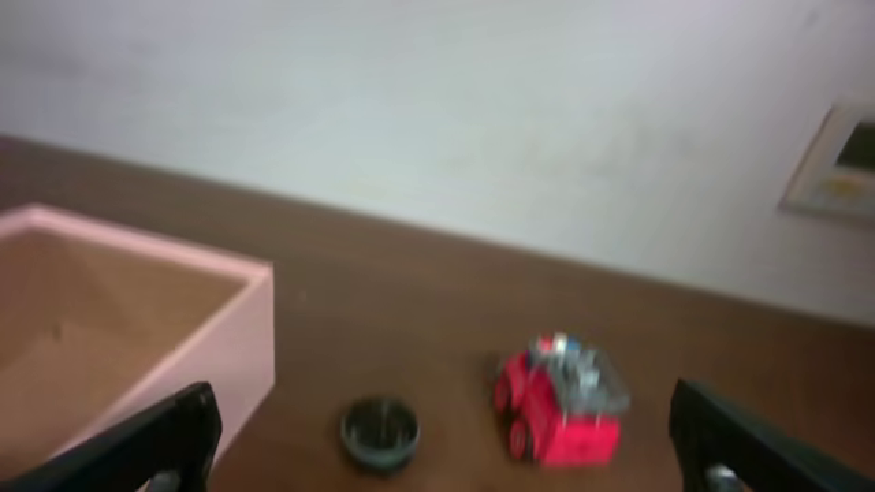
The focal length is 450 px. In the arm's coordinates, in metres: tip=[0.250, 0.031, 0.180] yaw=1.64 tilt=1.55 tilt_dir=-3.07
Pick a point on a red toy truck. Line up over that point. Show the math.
Red toy truck: pixel (561, 397)
Going straight down, the gripper lands: below the picture
Error right in the picture ≈ 0.098 m
Error up in the picture ≈ 0.140 m
Picture right, in the arm's axes = (cos(yaw), sin(yaw)) = (cos(1.64), sin(1.64)) = (-0.069, 0.998)
Picture up, in the arm's axes = (-sin(yaw), cos(yaw)) = (-0.998, -0.069)
Move = error right · picture right + error up · picture up = 0.098 · (-0.069, 0.998) + 0.140 · (-0.998, -0.069) = (-0.146, 0.088) m
Goal = tip + move = (0.250, 0.031) + (-0.146, 0.088) = (0.104, 0.119) m
Distance to move = √((-0.146)² + 0.088²) = 0.170 m
Lined up to begin with (within 0.02 m)? 0.170 ≥ 0.02, so no
